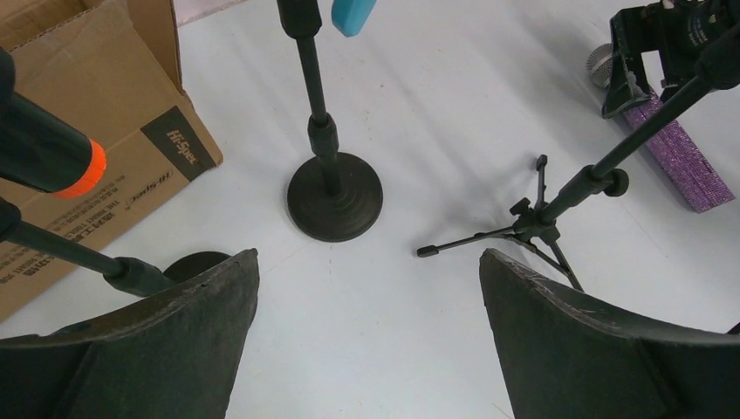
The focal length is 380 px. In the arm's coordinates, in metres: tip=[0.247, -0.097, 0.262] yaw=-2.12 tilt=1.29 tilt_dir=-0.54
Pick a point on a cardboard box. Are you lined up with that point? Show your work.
Cardboard box: pixel (91, 47)
Going straight down, the gripper lands at: (375, 330)
Gap right in the picture ≈ -0.191 m
Gap up in the picture ≈ 0.163 m
Picture right, in the arm's axes = (cos(yaw), sin(yaw)) = (cos(-2.12), sin(-2.12)) = (-0.522, -0.853)
Picture up, in the arm's axes = (-sin(yaw), cos(yaw)) = (0.853, -0.522)
Move = gap right × picture right + gap up × picture up = -0.191 × (-0.522, -0.853) + 0.163 × (0.853, -0.522) = (0.239, 0.078) m
New position = tip + move = (0.247, -0.097) + (0.239, 0.078) = (0.486, -0.019) m
Distance to move = √(0.239² + 0.078²) = 0.251 m
Lined up (within 0.02 m)? 0.251 ≥ 0.02, so no
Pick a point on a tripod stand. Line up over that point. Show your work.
Tripod stand: pixel (599, 178)
Going straight down, the gripper lands at: (375, 330)
Gap right in the picture ≈ 0.165 m
Gap up in the picture ≈ 0.087 m
Picture right, in the arm's axes = (cos(yaw), sin(yaw)) = (cos(-2.12), sin(-2.12)) = (-0.522, -0.853)
Picture up, in the arm's axes = (-sin(yaw), cos(yaw)) = (0.853, -0.522)
Move = gap right × picture right + gap up × picture up = 0.165 × (-0.522, -0.853) + 0.087 × (0.853, -0.522) = (-0.012, -0.186) m
New position = tip + move = (0.247, -0.097) + (-0.012, -0.186) = (0.235, -0.283) m
Distance to move = √((-0.012)² + (-0.186)²) = 0.186 m
Lined up before the move (within 0.02 m)? 0.186 ≥ 0.02, so no
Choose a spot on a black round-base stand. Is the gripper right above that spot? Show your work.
Black round-base stand: pixel (335, 217)
Going straight down, the gripper lands at: (375, 330)
Gap right in the picture ≈ -0.042 m
Gap up in the picture ≈ 0.117 m
Picture right, in the arm's axes = (cos(yaw), sin(yaw)) = (cos(-2.12), sin(-2.12)) = (-0.522, -0.853)
Picture up, in the arm's axes = (-sin(yaw), cos(yaw)) = (0.853, -0.522)
Move = gap right × picture right + gap up × picture up = -0.042 × (-0.522, -0.853) + 0.117 × (0.853, -0.522) = (0.122, -0.025) m
New position = tip + move = (0.247, -0.097) + (0.122, -0.025) = (0.369, -0.122) m
Distance to move = √(0.122² + (-0.025)²) = 0.125 m
Lined up (within 0.02 m)? 0.125 ≥ 0.02, so no
